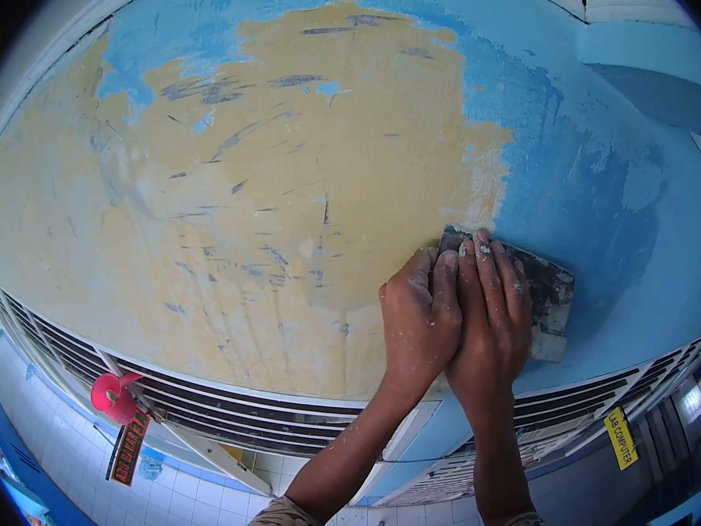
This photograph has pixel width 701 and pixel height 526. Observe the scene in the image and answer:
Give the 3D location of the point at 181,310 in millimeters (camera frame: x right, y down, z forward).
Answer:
(-244, 66, 329)

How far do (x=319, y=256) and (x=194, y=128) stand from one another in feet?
0.60

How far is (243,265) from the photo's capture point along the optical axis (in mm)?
283

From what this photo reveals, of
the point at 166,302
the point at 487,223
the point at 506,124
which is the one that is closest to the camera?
the point at 506,124

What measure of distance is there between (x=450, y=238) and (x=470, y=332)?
91 millimetres

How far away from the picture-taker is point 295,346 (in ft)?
1.16

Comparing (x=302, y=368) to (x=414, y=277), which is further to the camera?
(x=302, y=368)

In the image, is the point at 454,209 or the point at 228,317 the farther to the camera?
the point at 228,317

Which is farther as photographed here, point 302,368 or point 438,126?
point 302,368

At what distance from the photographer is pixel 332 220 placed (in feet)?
0.82

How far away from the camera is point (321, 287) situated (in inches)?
11.56

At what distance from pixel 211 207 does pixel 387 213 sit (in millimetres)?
175

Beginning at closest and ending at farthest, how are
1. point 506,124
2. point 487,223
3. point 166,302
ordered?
1. point 506,124
2. point 487,223
3. point 166,302

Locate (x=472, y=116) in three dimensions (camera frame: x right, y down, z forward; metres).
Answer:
(0.102, -0.126, 0.187)

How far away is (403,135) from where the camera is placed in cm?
20.3

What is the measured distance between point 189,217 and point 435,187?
24.9cm

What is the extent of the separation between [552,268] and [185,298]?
0.47 meters

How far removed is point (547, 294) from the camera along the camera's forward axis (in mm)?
247

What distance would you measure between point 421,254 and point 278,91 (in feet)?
0.62

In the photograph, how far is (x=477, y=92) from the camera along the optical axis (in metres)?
0.17

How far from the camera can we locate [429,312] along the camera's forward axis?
0.20 meters

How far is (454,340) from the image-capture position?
0.658ft

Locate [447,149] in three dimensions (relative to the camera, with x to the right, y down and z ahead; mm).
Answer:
(82, -98, 207)
